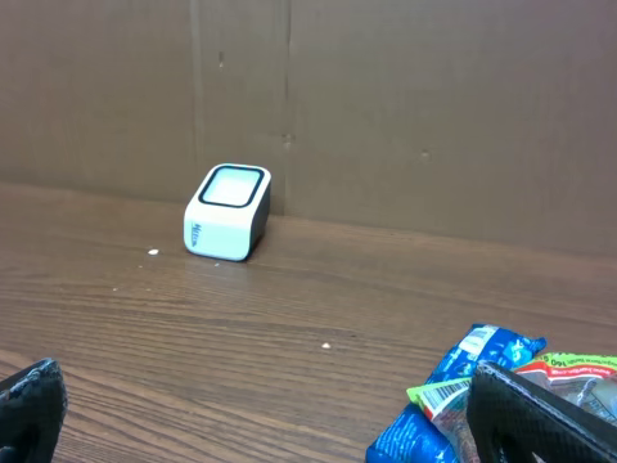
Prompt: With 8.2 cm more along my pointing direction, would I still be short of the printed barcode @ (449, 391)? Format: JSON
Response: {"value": true}

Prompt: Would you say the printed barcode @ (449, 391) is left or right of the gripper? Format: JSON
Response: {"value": "right"}

